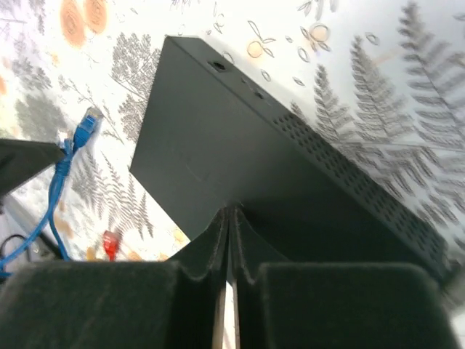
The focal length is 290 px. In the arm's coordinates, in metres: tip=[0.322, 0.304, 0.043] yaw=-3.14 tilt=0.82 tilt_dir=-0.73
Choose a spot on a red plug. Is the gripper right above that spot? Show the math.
Red plug: pixel (112, 239)
Where the gripper would land: (260, 196)
Error right in the picture ≈ -0.184 m
Error up in the picture ≈ -0.103 m
Picture right, in the arm's axes = (cos(yaw), sin(yaw)) = (cos(-3.14), sin(-3.14)) = (-1.000, -0.002)
Picture up, in the arm's axes = (-sin(yaw), cos(yaw)) = (0.002, -1.000)
Move = error right * picture right + error up * picture up = -0.184 * (-1.000, -0.002) + (-0.103) * (0.002, -1.000) = (0.184, 0.103) m
Goal = tip + move = (0.322, 0.304) + (0.184, 0.103) = (0.506, 0.407) m
Length of the move = sqrt(0.184^2 + 0.103^2) = 0.211 m
Lined up (within 0.02 m)? 0.211 >= 0.02, so no
